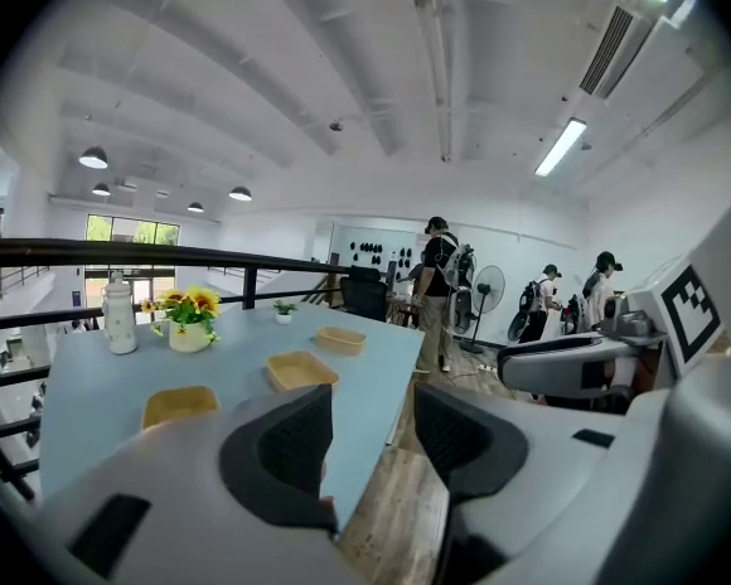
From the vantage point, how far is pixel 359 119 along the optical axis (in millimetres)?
2642

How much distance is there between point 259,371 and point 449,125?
3470 millimetres

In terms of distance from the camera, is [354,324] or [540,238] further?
[540,238]

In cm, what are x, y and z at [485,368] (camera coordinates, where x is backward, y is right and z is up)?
(-222.9, 164.0, -105.5)

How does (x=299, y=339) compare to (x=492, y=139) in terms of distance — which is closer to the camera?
(x=299, y=339)

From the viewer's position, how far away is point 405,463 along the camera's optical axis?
873 millimetres

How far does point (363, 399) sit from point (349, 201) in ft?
13.93

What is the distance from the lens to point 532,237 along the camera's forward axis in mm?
2670

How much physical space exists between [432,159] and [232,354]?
4.31 meters

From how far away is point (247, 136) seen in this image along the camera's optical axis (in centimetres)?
301.3

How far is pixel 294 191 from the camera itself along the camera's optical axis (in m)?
4.45

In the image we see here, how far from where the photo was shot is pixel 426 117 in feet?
7.48

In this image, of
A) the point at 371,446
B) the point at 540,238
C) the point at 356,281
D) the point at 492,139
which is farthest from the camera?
the point at 540,238

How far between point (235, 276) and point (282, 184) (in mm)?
3001

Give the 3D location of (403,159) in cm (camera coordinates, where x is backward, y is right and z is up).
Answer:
(-342.9, 76.9, 276.5)

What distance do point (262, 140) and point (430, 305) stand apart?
4794 mm

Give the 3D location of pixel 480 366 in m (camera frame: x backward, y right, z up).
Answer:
(-2.293, 1.595, -1.035)

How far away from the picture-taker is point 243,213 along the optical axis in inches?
207.31

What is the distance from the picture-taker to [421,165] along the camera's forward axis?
3.32 metres

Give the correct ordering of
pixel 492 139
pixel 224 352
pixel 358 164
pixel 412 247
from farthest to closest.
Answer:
pixel 412 247 → pixel 358 164 → pixel 492 139 → pixel 224 352

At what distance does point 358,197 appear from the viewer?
388.2cm

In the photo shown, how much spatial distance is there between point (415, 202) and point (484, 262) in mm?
1756

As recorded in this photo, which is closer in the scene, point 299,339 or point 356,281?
point 299,339
